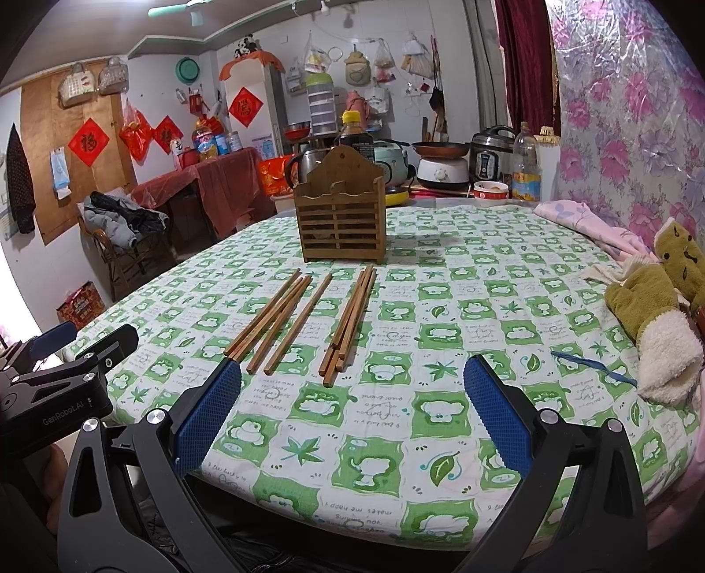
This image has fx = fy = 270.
> Find the distance between the spot at x=161, y=149 and the camera. [centimetres] Digits only.
200.5
> Find the real distance, not the image one, between the slatted wooden holder located at x=341, y=220 and the spot at x=257, y=109. [centimetres] Digits only.
252.4
> how about the green-and-white patterned table located at x=441, y=343, is it farther than 40 cm from the camera
Write 1 for yes and 0 for no.
0
